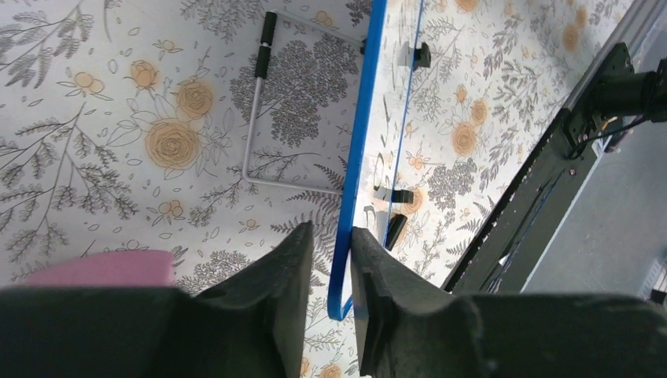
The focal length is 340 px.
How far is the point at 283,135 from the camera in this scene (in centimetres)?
31.2

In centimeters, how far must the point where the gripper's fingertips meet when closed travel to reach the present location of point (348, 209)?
1.7

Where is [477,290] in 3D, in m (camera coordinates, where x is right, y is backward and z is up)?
(0.196, -0.462, -0.134)

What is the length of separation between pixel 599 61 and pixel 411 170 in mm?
409

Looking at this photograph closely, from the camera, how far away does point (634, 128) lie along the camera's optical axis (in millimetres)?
610

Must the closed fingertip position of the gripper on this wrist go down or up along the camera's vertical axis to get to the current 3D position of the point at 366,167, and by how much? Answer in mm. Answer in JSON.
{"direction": "up", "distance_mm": 30}

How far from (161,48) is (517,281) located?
0.525 m

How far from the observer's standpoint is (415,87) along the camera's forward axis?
37.5 centimetres

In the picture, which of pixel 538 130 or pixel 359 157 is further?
pixel 538 130

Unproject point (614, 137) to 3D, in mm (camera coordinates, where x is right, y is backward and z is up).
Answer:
(483, -577, 95)

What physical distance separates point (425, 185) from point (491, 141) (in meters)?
0.123

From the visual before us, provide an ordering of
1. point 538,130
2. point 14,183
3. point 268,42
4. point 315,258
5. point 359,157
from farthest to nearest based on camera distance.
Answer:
point 538,130 → point 315,258 → point 268,42 → point 14,183 → point 359,157

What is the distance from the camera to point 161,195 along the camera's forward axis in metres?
0.271

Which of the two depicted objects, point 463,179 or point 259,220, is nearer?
point 259,220

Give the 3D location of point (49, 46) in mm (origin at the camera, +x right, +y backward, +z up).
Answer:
(-196, -230, 100)

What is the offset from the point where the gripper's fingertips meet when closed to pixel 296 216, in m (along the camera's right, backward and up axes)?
(-0.035, -0.177, -0.005)

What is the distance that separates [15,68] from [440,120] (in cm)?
37.9

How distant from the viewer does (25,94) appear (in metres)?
0.227

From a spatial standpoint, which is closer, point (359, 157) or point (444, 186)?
point (359, 157)

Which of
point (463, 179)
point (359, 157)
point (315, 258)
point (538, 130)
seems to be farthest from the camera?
point (538, 130)

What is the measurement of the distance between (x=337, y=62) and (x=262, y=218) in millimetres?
167

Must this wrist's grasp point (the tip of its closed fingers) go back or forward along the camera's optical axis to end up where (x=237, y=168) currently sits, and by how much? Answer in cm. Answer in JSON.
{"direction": "forward", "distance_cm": 14.6}

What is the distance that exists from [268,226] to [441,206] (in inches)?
8.52

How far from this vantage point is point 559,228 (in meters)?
0.532

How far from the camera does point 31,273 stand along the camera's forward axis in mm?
238

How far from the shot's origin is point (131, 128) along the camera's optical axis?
0.257 metres

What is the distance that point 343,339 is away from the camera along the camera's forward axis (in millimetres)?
367
